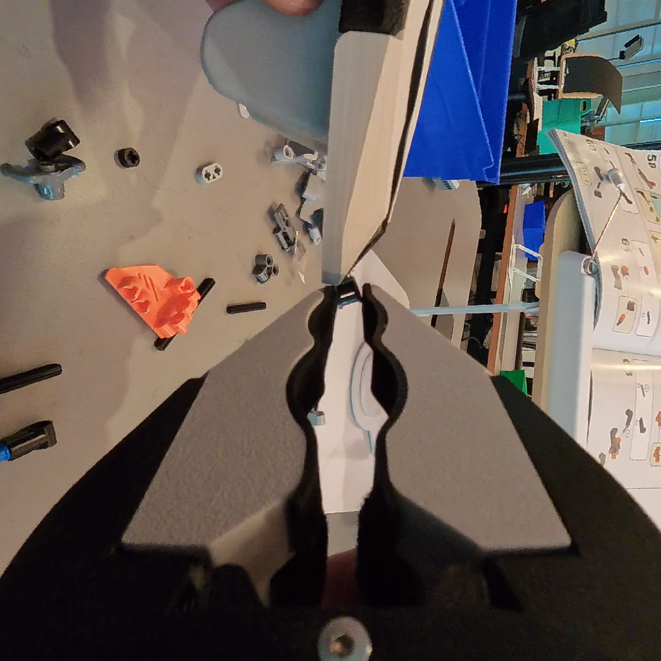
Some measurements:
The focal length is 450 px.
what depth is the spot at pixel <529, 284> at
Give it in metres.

It's 2.70m away.

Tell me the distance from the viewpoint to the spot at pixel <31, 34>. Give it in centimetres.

The camera is 16cm from the spot at pixel <31, 34>.

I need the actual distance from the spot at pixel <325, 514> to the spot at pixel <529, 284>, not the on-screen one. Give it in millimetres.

They're about 2679mm apart.

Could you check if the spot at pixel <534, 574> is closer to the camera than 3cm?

No.

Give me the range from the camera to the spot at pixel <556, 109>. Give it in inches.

112in, roughly.

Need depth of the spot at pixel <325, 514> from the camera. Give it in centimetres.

Estimated at 35cm.

